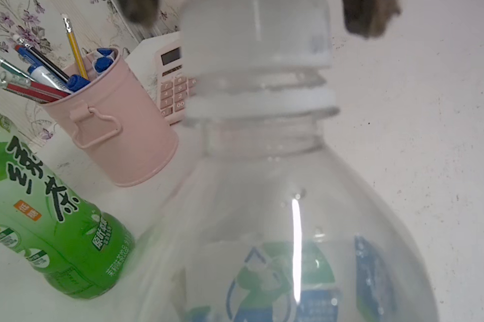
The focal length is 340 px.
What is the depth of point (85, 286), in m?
0.275
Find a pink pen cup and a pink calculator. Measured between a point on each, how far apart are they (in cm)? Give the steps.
Pink pen cup: at (111, 119), depth ≈ 33.1 cm
Pink calculator: at (174, 86), depth ≈ 47.5 cm
Gap in the image plane ≈ 6.2 cm
Depth gap = 47.5 - 33.1 = 14.4 cm
Straight-line distance = sqrt(gap in the image plane^2 + depth gap^2) = sqrt(6.2^2 + 14.4^2) = 15.7 cm
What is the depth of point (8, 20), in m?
0.538
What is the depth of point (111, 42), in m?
0.705
